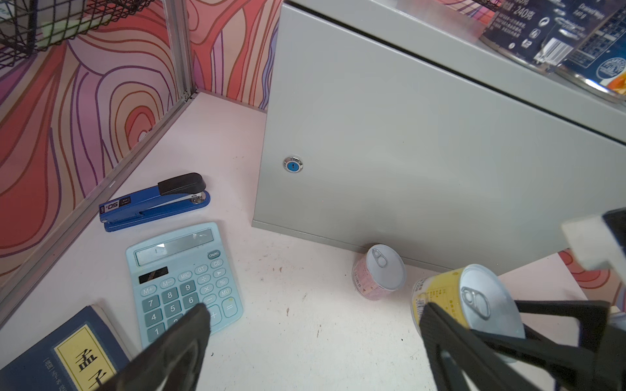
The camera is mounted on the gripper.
is the pink tin at pixel (379,272) left of the jaws
(Y/N)
N.
I want to know the distance between the gripper fingertips and the yellow tin at pixel (473,301). Give it in cm.
~18.2cm.
